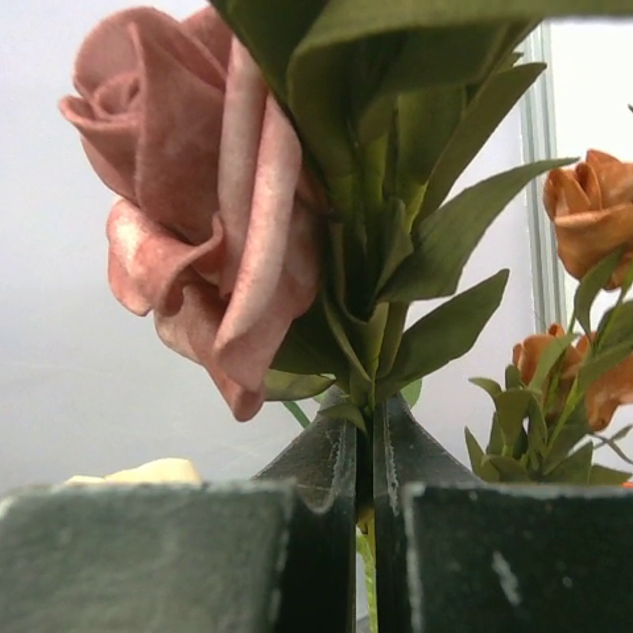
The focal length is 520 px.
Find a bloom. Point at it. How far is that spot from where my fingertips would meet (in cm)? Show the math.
Where the fingertips would meet: pixel (369, 389), depth ≈ 14.9 cm
Bloom: pixel (212, 227), depth ≈ 8.1 cm
Ahead = object depth − fingertip depth = 8.1 − 14.9 = -6.8 cm
Right of the fingertips ≈ -2.4 cm
Down from the fingertips ≈ -3.5 cm
Total distance = √(ahead² + right² + down²) = √((-6.8)² + (-2.4)² + (-3.5)²) = 8.0 cm
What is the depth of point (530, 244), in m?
0.684
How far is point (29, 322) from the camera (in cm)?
45.5
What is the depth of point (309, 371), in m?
0.111
